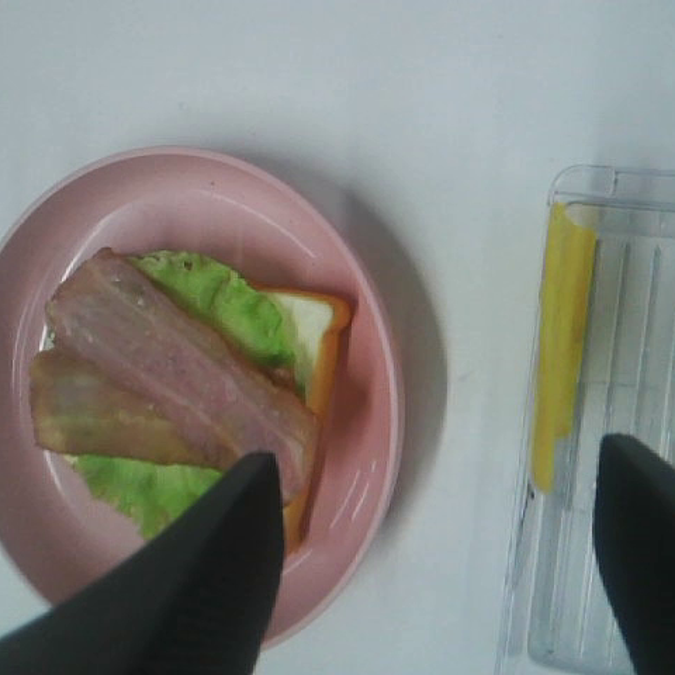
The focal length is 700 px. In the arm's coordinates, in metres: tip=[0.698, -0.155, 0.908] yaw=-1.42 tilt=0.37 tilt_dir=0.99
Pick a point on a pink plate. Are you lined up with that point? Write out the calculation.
Pink plate: at (158, 197)
Going straight down, the gripper lands at: (530, 343)
Error right in the picture ≈ -0.163 m
Error up in the picture ≈ 0.056 m
Picture right, in the arm's axes = (cos(yaw), sin(yaw)) = (cos(-1.42), sin(-1.42)) = (0.150, -0.989)
Picture up, in the arm's axes = (-sin(yaw), cos(yaw)) = (0.989, 0.150)
Move = error right × picture right + error up × picture up = -0.163 × (0.150, -0.989) + 0.056 × (0.989, 0.150) = (0.031, 0.170) m
Goal = tip + move = (0.698, -0.155) + (0.031, 0.170) = (0.729, 0.015) m
Length of the move = √(0.031² + 0.170²) = 0.173 m
Lined up (within 0.02 m)? 0.173 ≥ 0.02, so no
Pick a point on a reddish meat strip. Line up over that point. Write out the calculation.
Reddish meat strip: at (110, 317)
Going straight down, the gripper lands at: (530, 343)
Error right in the picture ≈ -0.168 m
Error up in the picture ≈ 0.007 m
Picture right, in the arm's axes = (cos(yaw), sin(yaw)) = (cos(-1.42), sin(-1.42)) = (0.150, -0.989)
Picture up, in the arm's axes = (-sin(yaw), cos(yaw)) = (0.989, 0.150)
Move = error right × picture right + error up × picture up = -0.168 × (0.150, -0.989) + 0.007 × (0.989, 0.150) = (-0.018, 0.167) m
Goal = tip + move = (0.698, -0.155) + (-0.018, 0.167) = (0.680, 0.012) m
Length of the move = √((-0.018)² + 0.167²) = 0.168 m
Lined up before moving (within 0.02 m)? 0.168 ≥ 0.02, so no
